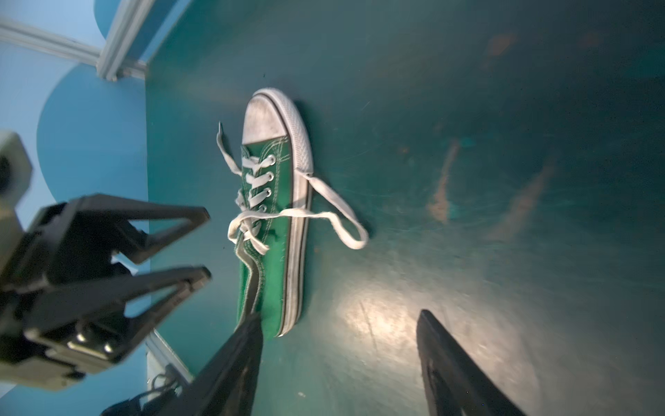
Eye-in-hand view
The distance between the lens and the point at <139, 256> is 7.6 inches.
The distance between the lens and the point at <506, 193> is 5.8 inches.
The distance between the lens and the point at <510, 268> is 5.8 inches.
